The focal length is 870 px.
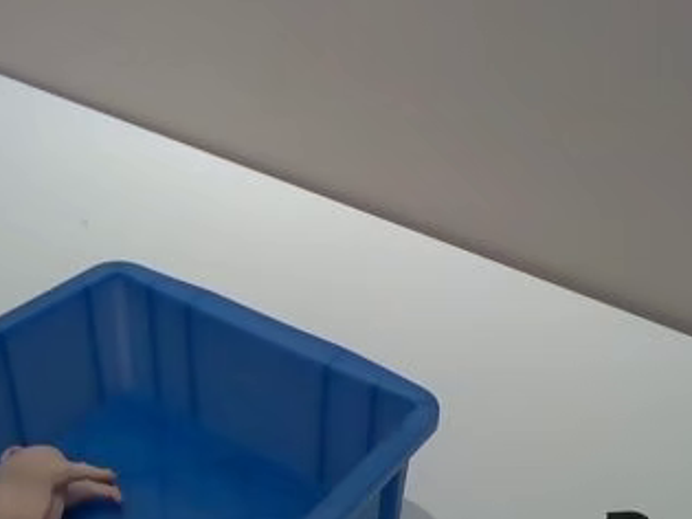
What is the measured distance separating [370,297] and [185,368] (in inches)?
6.22

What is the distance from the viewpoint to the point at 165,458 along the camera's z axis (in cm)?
39.6

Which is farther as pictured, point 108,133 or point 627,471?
point 108,133

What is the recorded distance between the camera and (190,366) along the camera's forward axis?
1.326 ft

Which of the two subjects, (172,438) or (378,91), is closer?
(172,438)

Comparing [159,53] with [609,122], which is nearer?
[609,122]

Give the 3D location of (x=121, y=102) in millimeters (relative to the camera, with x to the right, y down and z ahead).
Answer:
(-186, -130, 747)

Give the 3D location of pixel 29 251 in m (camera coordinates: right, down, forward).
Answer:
(-0.197, -0.004, 0.555)

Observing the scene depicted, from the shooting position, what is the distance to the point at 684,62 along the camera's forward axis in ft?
1.55

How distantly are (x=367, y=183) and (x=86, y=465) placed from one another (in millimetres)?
330

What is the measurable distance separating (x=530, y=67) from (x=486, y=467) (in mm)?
249

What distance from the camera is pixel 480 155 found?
56.8 centimetres

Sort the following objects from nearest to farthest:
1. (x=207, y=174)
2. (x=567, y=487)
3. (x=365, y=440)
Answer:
1. (x=365, y=440)
2. (x=567, y=487)
3. (x=207, y=174)

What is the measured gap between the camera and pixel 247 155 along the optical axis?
0.69 meters

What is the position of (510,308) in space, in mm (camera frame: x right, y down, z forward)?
(102, 31, 531)

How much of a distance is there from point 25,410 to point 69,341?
0.115 feet

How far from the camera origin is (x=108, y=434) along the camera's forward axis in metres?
0.41

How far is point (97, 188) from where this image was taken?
0.64 metres

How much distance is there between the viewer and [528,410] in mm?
448

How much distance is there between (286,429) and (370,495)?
94 mm

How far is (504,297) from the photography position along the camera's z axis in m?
0.54

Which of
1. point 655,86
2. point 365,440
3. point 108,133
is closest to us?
point 365,440

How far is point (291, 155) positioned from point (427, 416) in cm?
36.8
